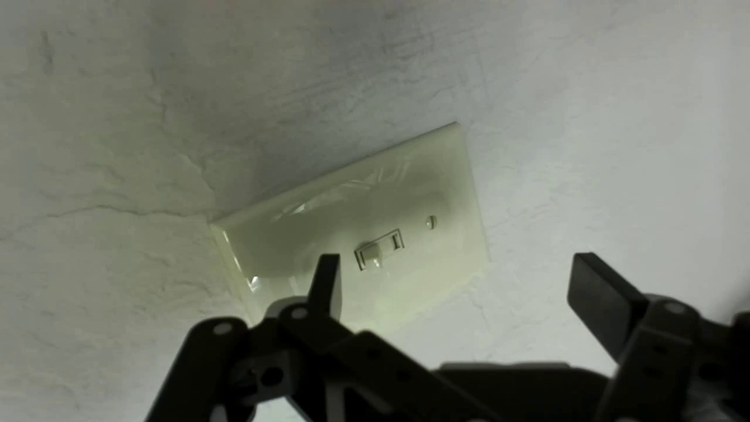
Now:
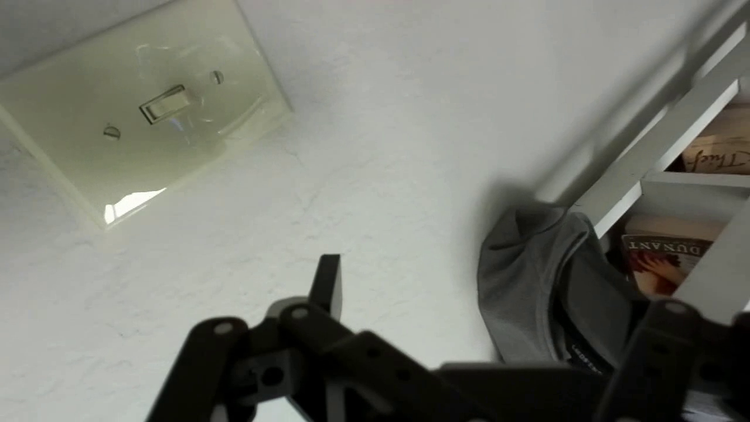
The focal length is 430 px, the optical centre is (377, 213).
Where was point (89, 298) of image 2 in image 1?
out of view
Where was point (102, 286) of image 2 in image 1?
out of view
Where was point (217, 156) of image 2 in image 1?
[410, 308]
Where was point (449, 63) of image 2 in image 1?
[636, 215]
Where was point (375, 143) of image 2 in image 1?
[556, 298]
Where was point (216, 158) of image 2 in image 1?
[409, 310]
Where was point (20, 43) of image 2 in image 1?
[263, 178]
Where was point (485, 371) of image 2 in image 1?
on the gripper
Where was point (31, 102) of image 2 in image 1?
[256, 242]
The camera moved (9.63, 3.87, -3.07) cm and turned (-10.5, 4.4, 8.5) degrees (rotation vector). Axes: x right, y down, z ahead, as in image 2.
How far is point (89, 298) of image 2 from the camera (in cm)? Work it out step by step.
Same point in image 1: out of view, so can't triangulate
Depth by eye ≈ 22.8 cm
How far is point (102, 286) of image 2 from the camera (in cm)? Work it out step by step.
Same point in image 1: out of view, so can't triangulate
Depth by eye ≈ 23.0 cm
